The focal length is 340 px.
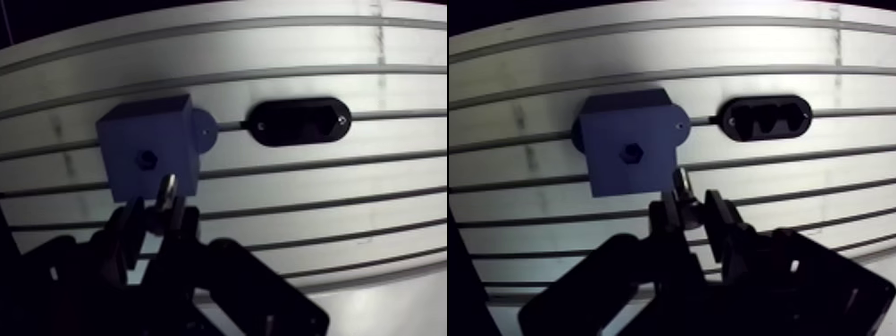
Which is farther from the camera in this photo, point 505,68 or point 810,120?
point 810,120

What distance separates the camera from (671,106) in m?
0.265

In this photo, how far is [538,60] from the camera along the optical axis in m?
0.302

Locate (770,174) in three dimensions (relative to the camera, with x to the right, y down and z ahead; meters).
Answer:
(0.111, 0.007, 0.382)

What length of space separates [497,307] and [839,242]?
494mm

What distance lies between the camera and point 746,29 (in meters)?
0.314

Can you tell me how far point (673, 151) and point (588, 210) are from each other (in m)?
0.146

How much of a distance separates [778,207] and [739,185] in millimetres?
63

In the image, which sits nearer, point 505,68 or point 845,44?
point 505,68

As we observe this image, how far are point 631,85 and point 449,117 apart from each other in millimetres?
202

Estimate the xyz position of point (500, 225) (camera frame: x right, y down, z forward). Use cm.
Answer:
(-20.7, 7.0, 37.2)

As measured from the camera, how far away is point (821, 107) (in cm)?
35.4

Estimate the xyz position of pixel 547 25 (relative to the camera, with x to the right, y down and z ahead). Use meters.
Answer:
(-0.115, -0.137, 0.290)

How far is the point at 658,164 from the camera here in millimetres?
284

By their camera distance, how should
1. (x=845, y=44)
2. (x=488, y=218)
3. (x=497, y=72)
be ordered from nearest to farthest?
(x=497, y=72)
(x=845, y=44)
(x=488, y=218)

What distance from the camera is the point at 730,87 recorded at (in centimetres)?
33.6

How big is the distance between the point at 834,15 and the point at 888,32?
0.289ft

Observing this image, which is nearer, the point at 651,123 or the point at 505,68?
the point at 651,123

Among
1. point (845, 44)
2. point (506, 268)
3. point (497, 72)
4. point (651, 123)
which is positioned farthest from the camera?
point (506, 268)

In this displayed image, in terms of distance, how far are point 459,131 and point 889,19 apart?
0.512 metres

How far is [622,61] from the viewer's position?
0.313 m

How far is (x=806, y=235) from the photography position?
0.425 metres

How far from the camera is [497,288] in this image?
1.349 feet
